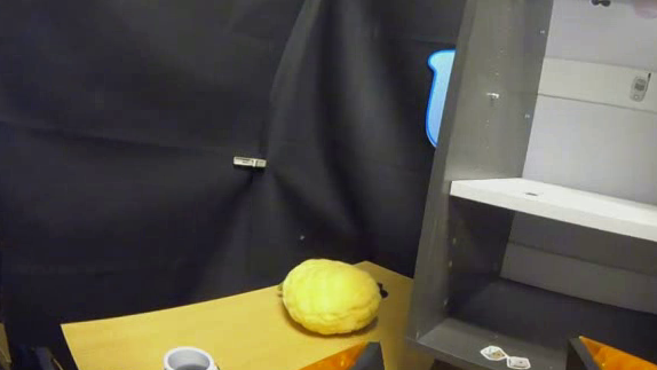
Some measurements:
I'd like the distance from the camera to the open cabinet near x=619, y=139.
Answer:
0.387 m.
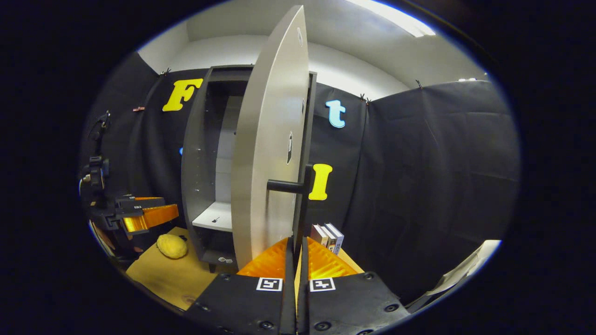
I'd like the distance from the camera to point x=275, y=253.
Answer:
0.108 m.
